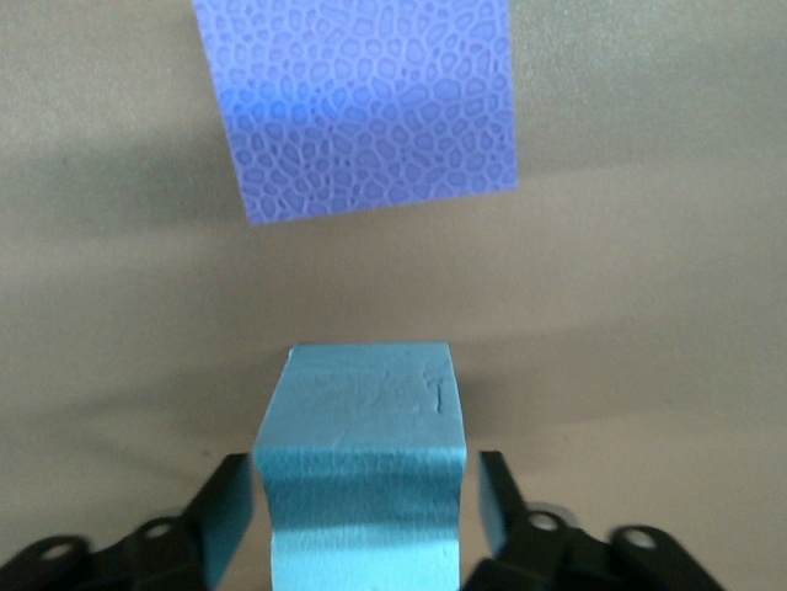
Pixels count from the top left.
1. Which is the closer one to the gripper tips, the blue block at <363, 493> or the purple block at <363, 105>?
blue block
